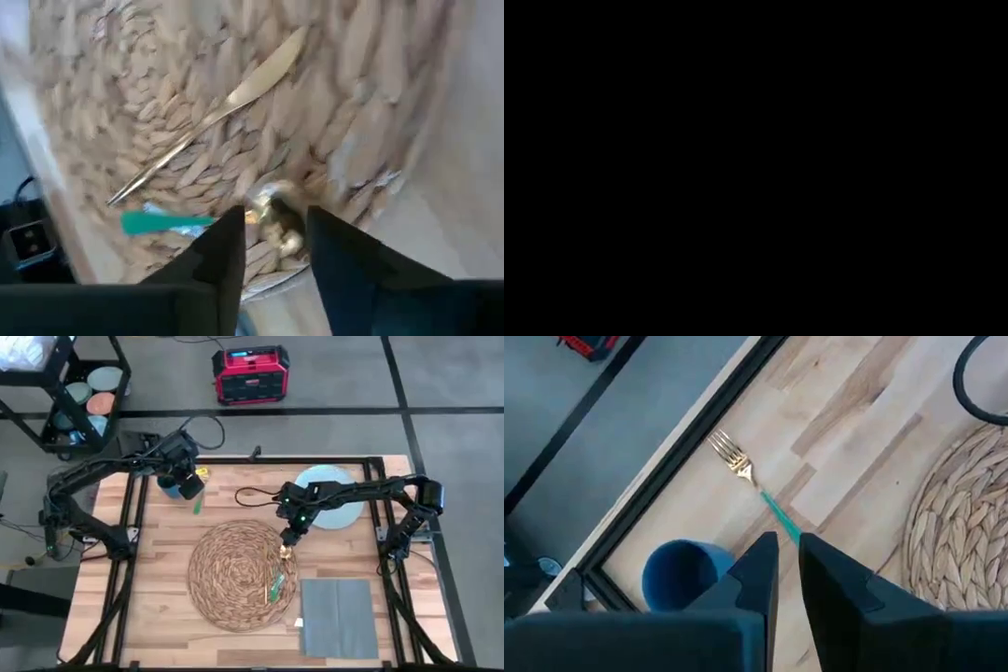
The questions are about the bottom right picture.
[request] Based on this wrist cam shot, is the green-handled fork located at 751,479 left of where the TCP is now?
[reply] Yes
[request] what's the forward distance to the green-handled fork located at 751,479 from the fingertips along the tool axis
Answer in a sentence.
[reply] The remaining forward travel before the fingers are even with the green-handled fork located at 751,479 is 291 mm.
